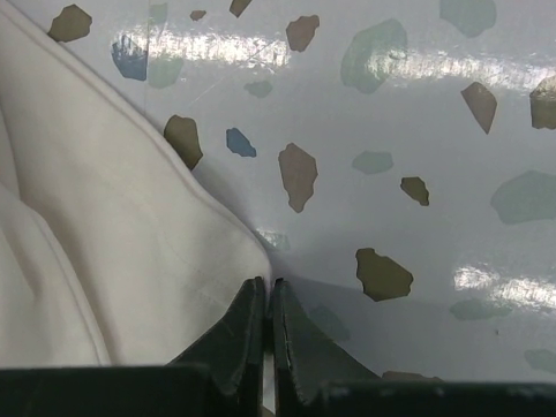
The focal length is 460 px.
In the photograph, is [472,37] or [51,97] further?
[51,97]

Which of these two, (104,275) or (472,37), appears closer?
(472,37)

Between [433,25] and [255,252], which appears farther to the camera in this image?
[255,252]

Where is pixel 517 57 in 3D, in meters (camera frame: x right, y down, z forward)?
(0.062, -0.039, 0.120)

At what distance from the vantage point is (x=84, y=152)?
159 mm

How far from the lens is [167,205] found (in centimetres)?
15.2

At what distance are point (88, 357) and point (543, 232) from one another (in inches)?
6.28

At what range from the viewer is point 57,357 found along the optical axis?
0.17m

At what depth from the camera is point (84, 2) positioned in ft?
0.50

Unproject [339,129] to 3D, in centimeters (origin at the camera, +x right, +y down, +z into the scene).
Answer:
(1.8, -2.3, 13.6)

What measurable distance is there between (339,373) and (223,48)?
0.13 meters

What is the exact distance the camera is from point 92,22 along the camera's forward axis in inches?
6.02

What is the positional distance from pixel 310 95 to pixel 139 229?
2.94 inches

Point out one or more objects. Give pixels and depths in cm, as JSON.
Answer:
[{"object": "white t-shirt", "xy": [45, 230], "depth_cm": 16.1}]

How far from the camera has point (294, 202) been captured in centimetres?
14.4

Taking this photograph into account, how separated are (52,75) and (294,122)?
87 millimetres

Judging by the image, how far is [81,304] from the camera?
0.17 m

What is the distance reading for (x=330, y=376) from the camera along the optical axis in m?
0.03
